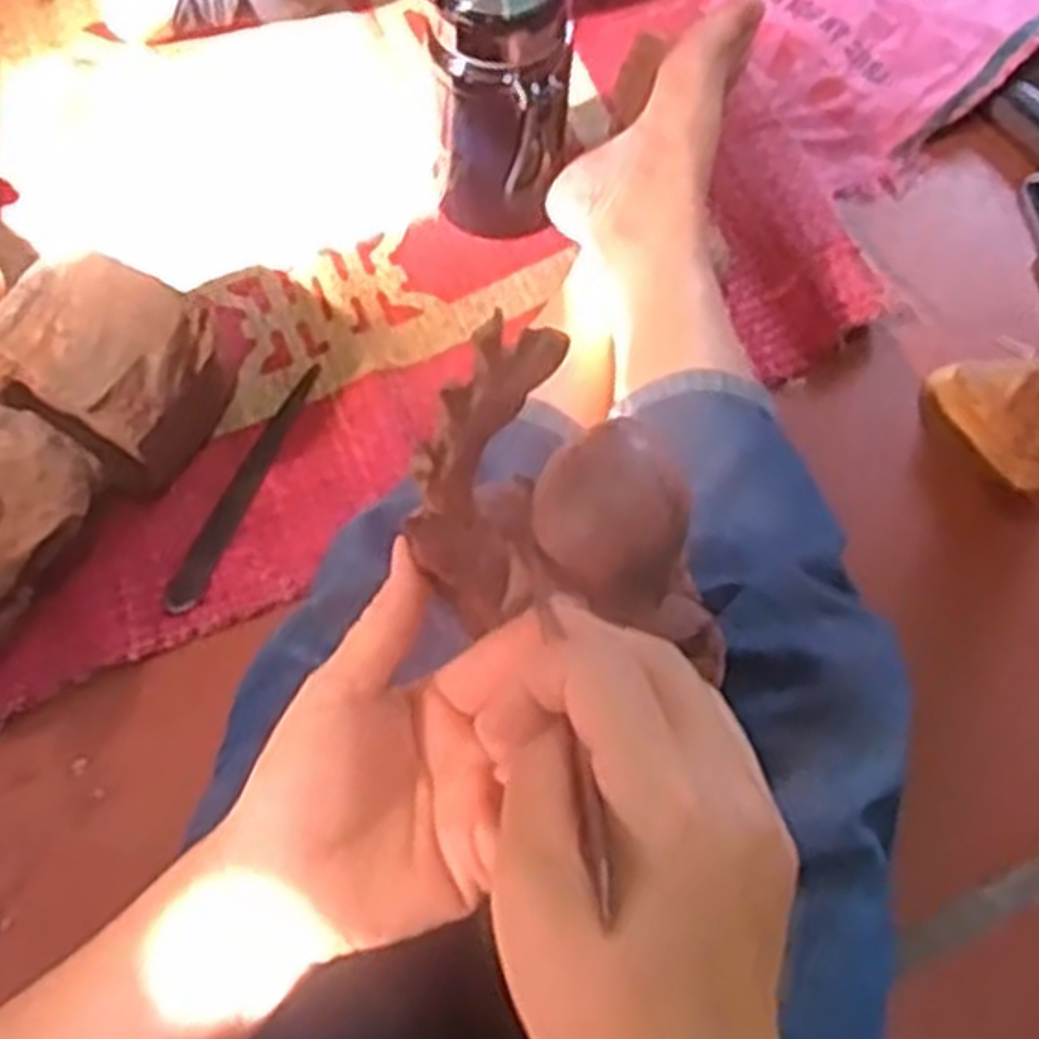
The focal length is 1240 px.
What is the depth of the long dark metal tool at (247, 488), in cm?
84.5
